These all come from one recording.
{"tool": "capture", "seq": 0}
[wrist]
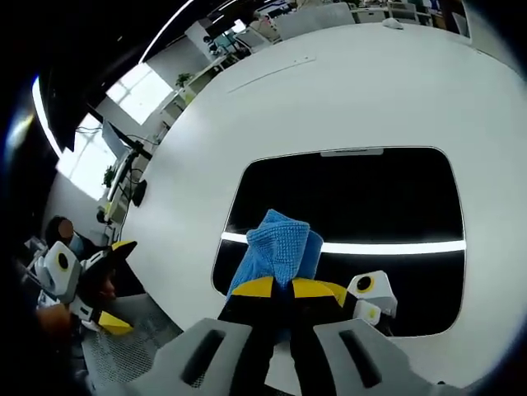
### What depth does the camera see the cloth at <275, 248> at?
11.1 centimetres

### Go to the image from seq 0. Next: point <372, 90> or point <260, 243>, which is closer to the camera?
point <260, 243>

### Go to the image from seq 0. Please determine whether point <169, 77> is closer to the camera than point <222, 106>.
nope

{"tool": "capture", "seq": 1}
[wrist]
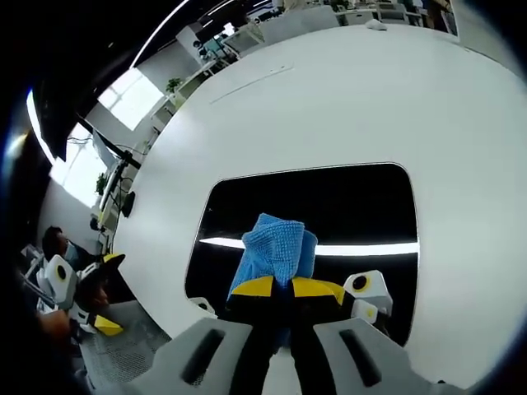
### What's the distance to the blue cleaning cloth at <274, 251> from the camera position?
11.1 centimetres

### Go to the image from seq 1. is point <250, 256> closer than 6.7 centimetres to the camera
nope

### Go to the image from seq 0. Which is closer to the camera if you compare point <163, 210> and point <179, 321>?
point <179, 321>

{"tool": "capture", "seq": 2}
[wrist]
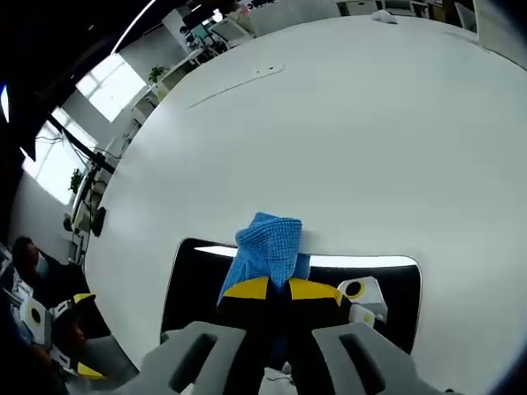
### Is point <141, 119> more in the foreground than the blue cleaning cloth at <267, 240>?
nope

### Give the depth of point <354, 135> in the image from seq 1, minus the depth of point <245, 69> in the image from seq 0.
-43.9 centimetres

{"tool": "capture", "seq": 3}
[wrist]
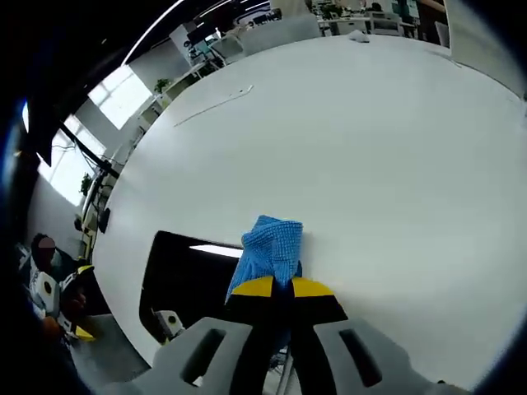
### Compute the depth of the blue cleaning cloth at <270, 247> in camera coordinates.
11.5 centimetres

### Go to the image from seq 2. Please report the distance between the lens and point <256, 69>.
39.0 centimetres

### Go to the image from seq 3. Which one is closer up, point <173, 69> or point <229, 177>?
point <229, 177>

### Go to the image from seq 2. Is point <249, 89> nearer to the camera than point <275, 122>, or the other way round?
point <275, 122>

